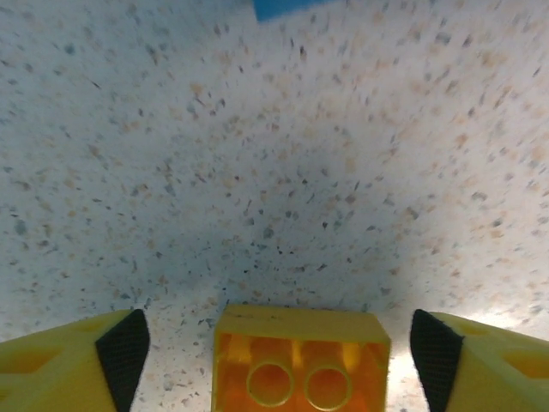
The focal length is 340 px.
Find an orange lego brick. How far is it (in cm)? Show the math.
Location: (285, 360)
Edge pixels: (214, 358), (389, 358)
Apparent size = 389 - 214 = 175 px
Real size ~ 4.7 cm
Distance = focal length * real size / apparent size = 340 * 4.7 / 175 = 9.1 cm
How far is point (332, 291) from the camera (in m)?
0.11
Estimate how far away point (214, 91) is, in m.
0.11
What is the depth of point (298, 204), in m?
0.11
